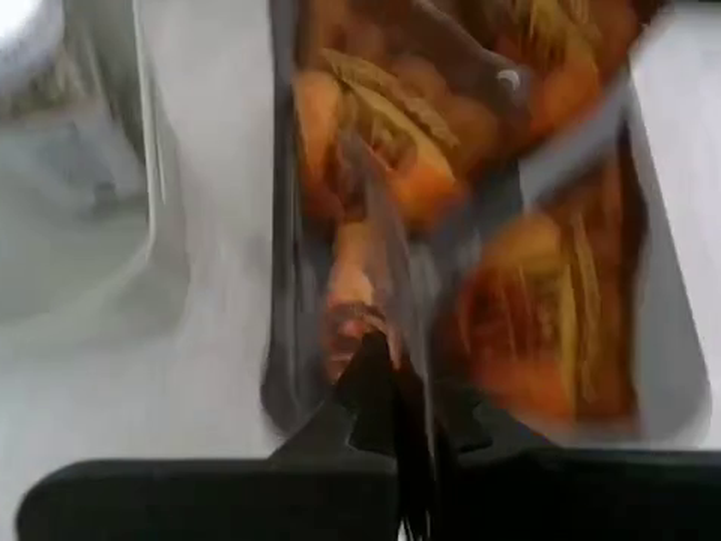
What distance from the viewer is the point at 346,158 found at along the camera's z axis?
162 millimetres

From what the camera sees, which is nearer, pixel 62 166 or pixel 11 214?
pixel 62 166

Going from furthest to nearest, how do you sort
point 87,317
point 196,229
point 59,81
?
point 196,229 > point 87,317 > point 59,81

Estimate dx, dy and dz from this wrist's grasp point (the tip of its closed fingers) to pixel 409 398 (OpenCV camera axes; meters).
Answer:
(0.001, 0.002, -0.030)

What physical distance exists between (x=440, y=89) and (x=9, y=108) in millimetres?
136

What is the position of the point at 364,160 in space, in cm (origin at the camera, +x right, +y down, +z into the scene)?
(0.1, -3.6, 16.0)

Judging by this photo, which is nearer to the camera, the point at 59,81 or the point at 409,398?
the point at 409,398

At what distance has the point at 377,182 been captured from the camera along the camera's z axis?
0.529ft

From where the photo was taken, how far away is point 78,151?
176 millimetres

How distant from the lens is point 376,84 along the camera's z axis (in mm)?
152

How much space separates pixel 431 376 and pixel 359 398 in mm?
16

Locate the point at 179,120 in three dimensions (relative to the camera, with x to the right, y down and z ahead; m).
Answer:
(-0.096, -0.079, 0.254)

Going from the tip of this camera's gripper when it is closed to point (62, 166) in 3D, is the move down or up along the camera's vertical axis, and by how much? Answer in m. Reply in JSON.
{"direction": "up", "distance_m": 0.059}

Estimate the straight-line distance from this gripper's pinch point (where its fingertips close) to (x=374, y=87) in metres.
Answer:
0.087

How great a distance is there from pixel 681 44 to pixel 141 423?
38.0 centimetres

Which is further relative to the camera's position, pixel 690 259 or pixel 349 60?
pixel 690 259

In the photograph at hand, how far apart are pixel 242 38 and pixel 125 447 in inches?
8.78

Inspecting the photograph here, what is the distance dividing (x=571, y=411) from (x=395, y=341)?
80 millimetres

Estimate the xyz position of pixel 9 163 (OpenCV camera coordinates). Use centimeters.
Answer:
(-13.1, -4.0, 17.6)

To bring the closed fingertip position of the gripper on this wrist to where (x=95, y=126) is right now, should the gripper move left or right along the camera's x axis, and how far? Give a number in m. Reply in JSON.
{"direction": "left", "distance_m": 0.102}

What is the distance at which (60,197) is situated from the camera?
0.678ft

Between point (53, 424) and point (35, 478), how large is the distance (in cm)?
2.1

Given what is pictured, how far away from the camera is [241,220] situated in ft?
0.787

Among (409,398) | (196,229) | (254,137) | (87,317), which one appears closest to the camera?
(409,398)

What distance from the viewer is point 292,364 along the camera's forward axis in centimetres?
21.8

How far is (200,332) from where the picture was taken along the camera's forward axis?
8.65 inches

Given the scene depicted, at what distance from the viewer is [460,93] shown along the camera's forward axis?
0.494 feet
